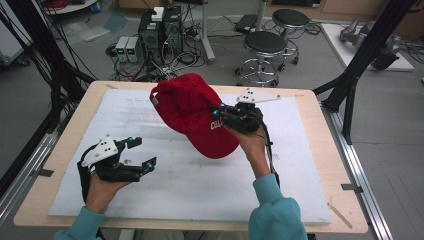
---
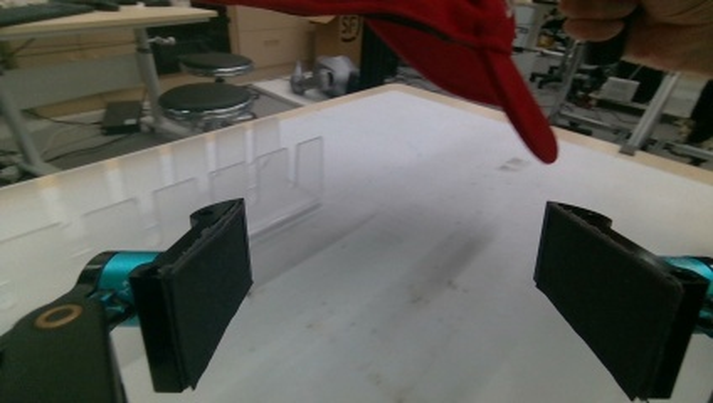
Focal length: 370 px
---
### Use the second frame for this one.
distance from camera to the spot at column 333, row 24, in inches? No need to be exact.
115

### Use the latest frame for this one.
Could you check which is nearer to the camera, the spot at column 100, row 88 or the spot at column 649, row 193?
spot at column 649, row 193

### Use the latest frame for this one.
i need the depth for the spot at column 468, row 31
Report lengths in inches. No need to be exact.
6

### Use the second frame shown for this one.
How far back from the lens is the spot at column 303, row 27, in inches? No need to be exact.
119

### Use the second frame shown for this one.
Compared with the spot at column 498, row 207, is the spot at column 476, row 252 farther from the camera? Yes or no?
No.

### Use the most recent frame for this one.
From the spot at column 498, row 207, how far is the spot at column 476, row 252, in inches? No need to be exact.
3

